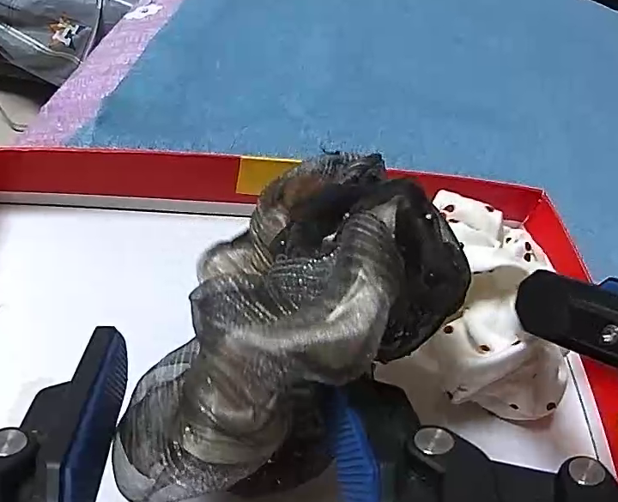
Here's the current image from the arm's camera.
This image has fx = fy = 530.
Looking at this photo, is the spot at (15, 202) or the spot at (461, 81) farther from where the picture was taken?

the spot at (461, 81)

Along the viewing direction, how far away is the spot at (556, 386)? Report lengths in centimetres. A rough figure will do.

18 cm

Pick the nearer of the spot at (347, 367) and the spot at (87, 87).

the spot at (347, 367)

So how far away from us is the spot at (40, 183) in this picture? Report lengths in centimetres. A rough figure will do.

19 cm

